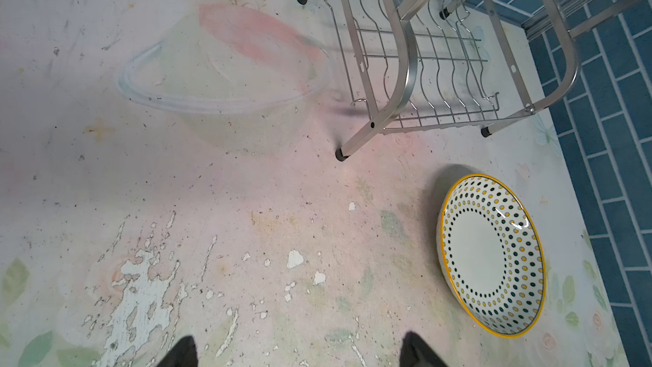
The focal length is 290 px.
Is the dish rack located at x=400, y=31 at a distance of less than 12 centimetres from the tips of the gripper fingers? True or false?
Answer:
False.
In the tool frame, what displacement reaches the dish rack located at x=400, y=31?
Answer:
Right: 9.1 centimetres, then up: 7.4 centimetres, then forward: 22.6 centimetres.
